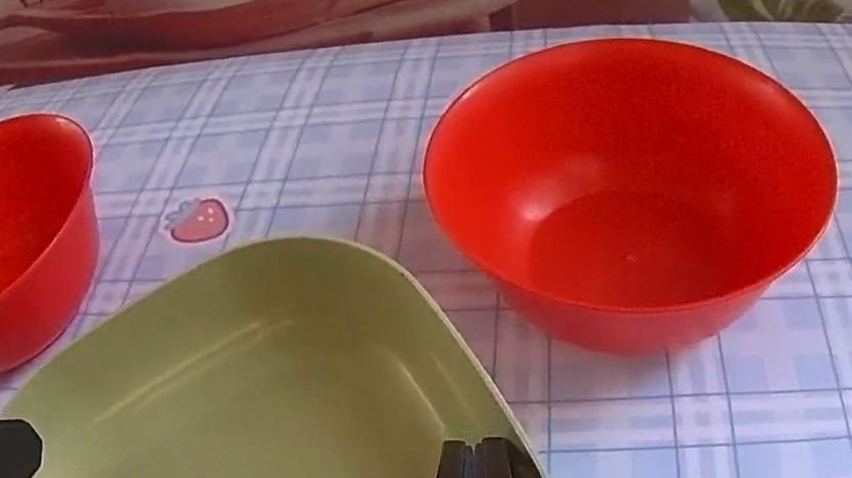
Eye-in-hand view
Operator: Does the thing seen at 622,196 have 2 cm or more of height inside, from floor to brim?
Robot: Yes.
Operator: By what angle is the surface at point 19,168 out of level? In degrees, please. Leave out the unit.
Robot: 64
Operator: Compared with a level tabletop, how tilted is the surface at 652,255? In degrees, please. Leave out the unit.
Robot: 5
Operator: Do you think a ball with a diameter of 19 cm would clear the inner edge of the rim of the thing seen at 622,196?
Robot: No.
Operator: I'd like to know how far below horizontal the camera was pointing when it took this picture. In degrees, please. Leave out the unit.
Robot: 45
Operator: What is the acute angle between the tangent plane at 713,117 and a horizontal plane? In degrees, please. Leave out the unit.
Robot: 63
